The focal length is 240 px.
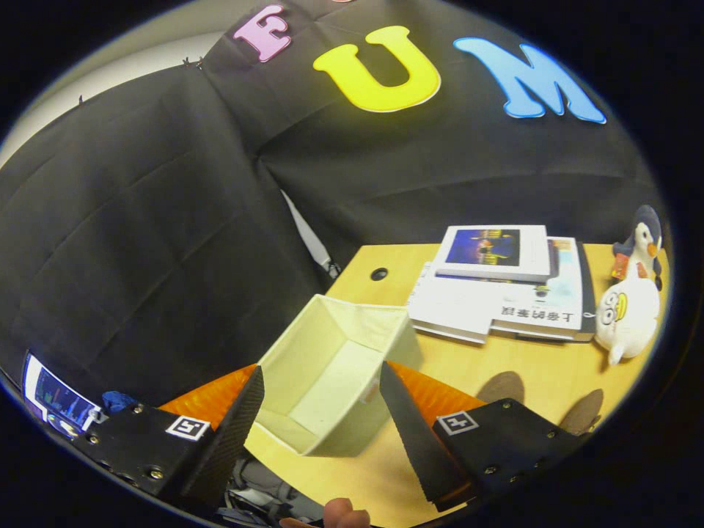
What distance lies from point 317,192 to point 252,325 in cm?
65.4

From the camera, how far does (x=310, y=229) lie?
1.048 meters

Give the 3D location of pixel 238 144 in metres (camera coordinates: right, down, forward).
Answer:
(-0.444, -0.573, 0.797)

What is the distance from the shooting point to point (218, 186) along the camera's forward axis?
762 millimetres

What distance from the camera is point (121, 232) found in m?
0.505

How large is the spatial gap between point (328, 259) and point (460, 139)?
840 mm

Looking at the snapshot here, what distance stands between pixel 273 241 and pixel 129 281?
1.968 feet

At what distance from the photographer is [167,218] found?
633 mm

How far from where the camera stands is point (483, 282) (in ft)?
1.332

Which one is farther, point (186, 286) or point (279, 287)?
point (279, 287)

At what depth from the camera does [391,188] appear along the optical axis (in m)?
0.693

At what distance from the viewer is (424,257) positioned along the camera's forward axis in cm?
68.1

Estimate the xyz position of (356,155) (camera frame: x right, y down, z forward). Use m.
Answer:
(0.022, -0.384, 0.674)

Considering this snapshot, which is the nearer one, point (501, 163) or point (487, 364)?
point (487, 364)

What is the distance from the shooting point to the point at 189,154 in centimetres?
65.7

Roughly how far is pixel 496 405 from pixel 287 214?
1.030 m

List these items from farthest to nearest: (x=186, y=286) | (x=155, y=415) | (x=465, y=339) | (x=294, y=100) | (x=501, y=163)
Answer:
(x=186, y=286), (x=294, y=100), (x=501, y=163), (x=465, y=339), (x=155, y=415)
